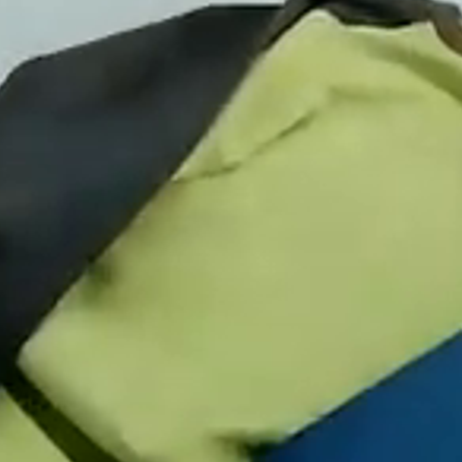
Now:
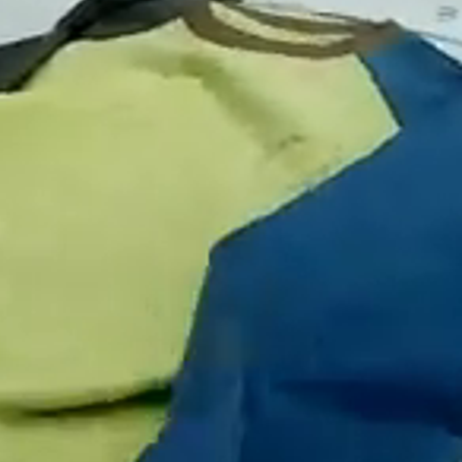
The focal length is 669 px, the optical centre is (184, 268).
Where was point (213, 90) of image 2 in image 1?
out of view
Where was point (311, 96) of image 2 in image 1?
out of view
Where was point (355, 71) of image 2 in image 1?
out of view
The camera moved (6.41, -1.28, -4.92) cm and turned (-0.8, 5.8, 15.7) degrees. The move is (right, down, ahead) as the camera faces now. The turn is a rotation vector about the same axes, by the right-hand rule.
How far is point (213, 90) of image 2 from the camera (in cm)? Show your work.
Match in image 1: out of view, so can't triangulate
Depth ≈ 34.5 cm
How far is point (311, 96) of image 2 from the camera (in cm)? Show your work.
Match in image 1: out of view, so can't triangulate
Depth ≈ 32.3 cm
